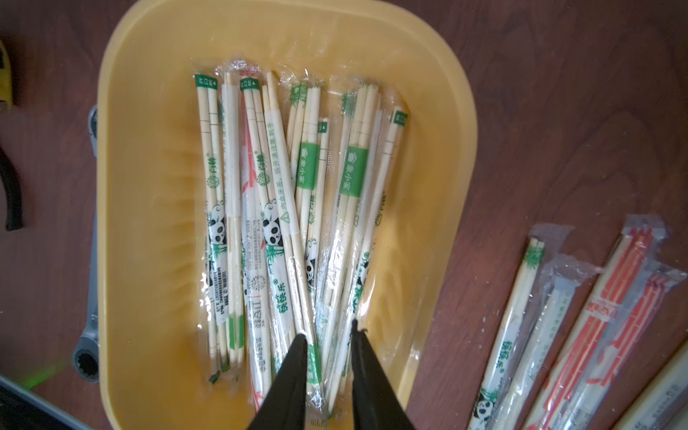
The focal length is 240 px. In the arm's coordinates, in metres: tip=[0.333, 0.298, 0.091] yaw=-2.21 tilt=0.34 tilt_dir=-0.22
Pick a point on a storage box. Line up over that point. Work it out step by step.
Storage box: pixel (148, 167)
Spot straight below the gripper: (350, 282)
Gap right in the image ≈ -0.119 m
Gap up in the image ≈ 0.066 m
Image right, in the arm's axes = (cos(yaw), sin(yaw)) = (cos(-2.21), sin(-2.21)) = (-0.597, -0.803)
Image up, in the arm's axes = (-sin(yaw), cos(yaw)) = (0.803, -0.597)
Move = gap right × image right + gap up × image up = -0.119 × (-0.597, -0.803) + 0.066 × (0.803, -0.597) = (0.124, 0.056) m
Goal = tip + move = (0.333, 0.298) + (0.124, 0.056) = (0.457, 0.354) m
Distance to move = √(0.124² + 0.056²) = 0.136 m
Already lined up (within 0.02 m)? 0.136 ≥ 0.02, so no
